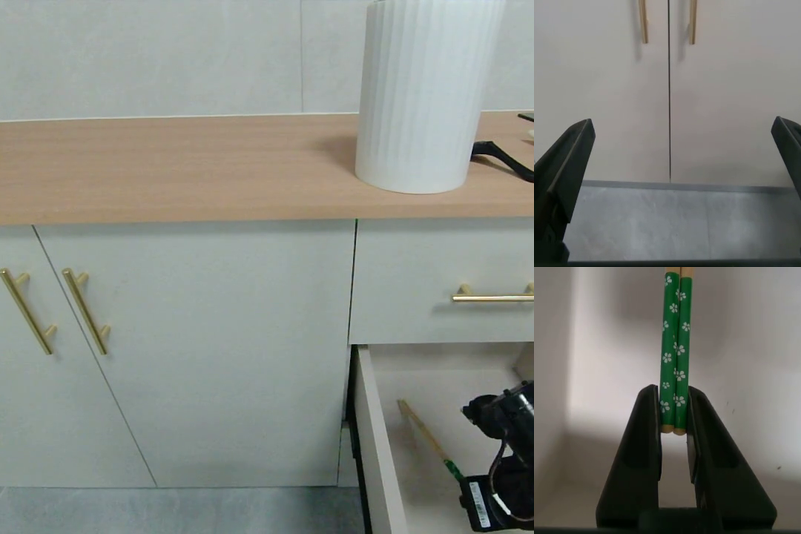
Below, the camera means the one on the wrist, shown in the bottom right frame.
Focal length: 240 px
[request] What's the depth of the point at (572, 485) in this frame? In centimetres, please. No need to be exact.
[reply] 24 centimetres
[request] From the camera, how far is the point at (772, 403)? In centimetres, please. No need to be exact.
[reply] 21 centimetres
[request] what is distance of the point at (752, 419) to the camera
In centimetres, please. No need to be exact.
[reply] 21 centimetres
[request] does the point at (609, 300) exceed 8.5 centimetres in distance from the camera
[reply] yes
